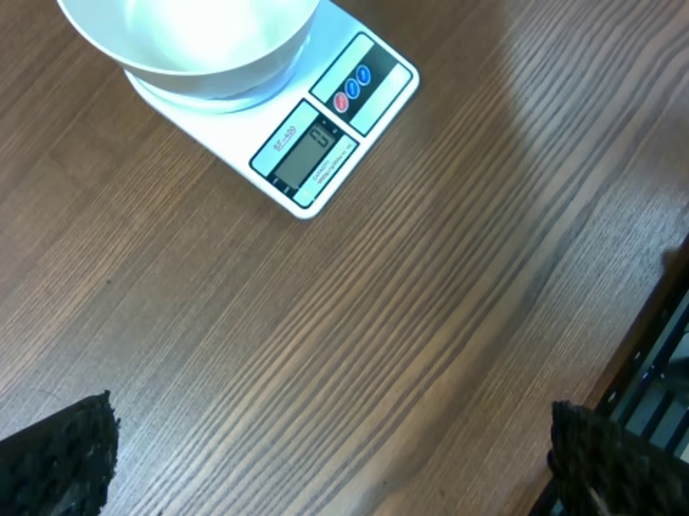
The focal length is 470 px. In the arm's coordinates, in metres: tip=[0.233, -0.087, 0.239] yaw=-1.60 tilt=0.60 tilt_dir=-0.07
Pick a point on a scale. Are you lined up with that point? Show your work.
Scale: at (294, 131)
Going straight down, the gripper lands at: (330, 353)
Offset right in the image ~ -0.030 m
Offset up in the image ~ 0.163 m
Image right, in the arm's axes = (cos(yaw), sin(yaw)) = (cos(-1.60), sin(-1.60)) = (-0.029, -1.000)
Image up, in the arm's axes = (-sin(yaw), cos(yaw)) = (1.000, -0.029)
Move = offset right * image right + offset up * image up = -0.030 * (-0.029, -1.000) + 0.163 * (1.000, -0.029) = (0.164, 0.025) m
Goal = tip + move = (0.233, -0.087) + (0.164, 0.025) = (0.397, -0.062) m
Length of the move = sqrt(0.164**2 + 0.025**2) = 0.166 m
Lined up (within 0.02 m)? 0.166 >= 0.02, so no
